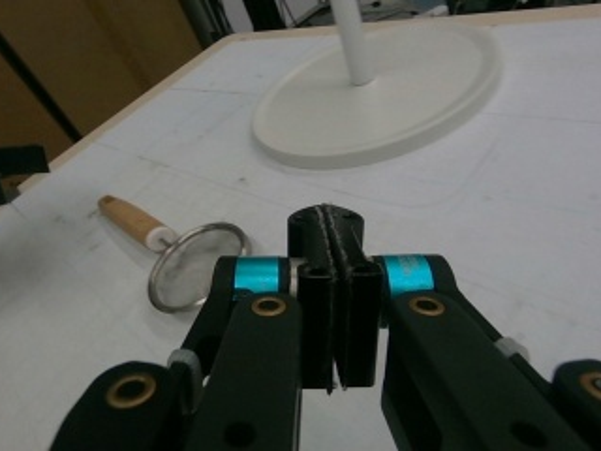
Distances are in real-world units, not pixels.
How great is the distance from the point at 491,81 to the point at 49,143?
189.5 cm

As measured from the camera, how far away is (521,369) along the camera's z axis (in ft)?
0.21

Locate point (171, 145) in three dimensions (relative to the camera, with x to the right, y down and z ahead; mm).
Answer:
(-136, -84, 424)

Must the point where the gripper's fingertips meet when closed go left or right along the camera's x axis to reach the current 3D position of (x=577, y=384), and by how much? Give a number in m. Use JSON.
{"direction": "right", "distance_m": 0.034}

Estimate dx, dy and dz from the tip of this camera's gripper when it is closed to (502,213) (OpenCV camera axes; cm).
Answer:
(10.2, -1.3, 10.4)

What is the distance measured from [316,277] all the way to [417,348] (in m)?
0.02

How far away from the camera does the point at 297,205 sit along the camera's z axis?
0.28 meters

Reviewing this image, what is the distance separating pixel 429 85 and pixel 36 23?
5.990 ft

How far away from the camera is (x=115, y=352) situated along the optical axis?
24.0 centimetres

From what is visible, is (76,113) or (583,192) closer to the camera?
(583,192)

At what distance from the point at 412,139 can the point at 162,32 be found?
1967 mm

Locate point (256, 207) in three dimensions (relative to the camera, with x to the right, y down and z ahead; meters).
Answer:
(-0.032, -0.013, 0.295)

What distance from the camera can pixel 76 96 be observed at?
5.657ft

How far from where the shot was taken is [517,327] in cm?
17.2

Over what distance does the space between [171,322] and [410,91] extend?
236 millimetres

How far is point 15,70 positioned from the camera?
1.55m

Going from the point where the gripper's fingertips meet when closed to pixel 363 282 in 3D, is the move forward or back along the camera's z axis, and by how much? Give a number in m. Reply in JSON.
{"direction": "back", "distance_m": 0.037}

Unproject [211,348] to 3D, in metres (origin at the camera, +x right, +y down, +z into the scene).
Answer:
(-0.016, 0.022, 0.073)

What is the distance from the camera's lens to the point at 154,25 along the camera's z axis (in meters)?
1.86

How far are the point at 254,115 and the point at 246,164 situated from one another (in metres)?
0.06

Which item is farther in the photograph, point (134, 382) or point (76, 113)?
point (76, 113)

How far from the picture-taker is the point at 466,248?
0.21 m

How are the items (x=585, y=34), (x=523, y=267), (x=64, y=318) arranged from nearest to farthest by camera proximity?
(x=523, y=267) → (x=64, y=318) → (x=585, y=34)

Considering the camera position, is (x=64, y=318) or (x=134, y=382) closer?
(x=134, y=382)

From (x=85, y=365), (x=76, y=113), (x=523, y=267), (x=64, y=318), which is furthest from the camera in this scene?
(x=76, y=113)

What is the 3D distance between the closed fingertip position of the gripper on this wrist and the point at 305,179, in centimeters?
19.0

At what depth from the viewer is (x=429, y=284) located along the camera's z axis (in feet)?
0.26
